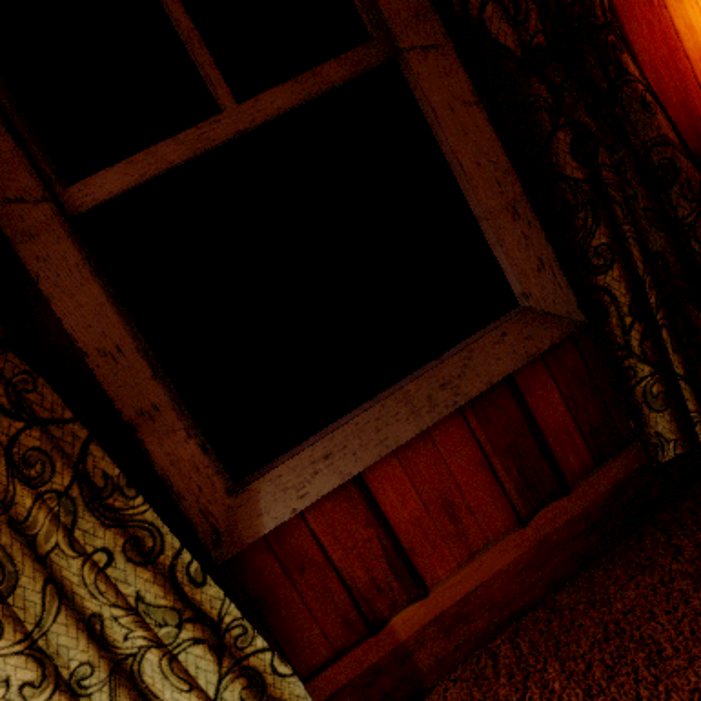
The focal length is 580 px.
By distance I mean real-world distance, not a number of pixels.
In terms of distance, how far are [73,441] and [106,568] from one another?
0.25 metres

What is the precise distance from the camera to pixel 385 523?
1.48 m

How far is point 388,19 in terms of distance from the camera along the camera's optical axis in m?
1.29

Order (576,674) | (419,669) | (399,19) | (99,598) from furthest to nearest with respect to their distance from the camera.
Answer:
(419,669) > (576,674) > (399,19) > (99,598)

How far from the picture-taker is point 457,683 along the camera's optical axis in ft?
5.02

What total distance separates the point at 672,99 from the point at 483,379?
94 centimetres

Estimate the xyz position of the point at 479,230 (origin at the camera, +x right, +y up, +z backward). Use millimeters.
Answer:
(337, 317, -1472)

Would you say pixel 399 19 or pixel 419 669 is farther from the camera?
pixel 419 669

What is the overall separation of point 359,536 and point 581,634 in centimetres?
58

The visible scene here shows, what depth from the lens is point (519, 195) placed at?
1393 millimetres

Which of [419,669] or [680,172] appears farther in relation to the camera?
[419,669]

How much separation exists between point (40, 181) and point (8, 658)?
0.91 metres

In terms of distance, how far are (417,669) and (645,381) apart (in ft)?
2.99

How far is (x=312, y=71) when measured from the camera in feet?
4.26

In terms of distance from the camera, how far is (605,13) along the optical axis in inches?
51.2

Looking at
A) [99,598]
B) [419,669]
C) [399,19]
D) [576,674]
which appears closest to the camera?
[99,598]

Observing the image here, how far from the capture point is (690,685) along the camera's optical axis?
48.1 inches

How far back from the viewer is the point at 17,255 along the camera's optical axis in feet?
4.01

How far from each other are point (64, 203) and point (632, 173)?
130 centimetres

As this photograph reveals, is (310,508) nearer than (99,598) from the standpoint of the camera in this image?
No

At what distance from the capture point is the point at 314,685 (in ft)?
4.91

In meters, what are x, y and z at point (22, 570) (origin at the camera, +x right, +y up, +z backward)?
(-0.61, -0.41, -1.17)

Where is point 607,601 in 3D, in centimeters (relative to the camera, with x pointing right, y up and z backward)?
(64, -61, -150)
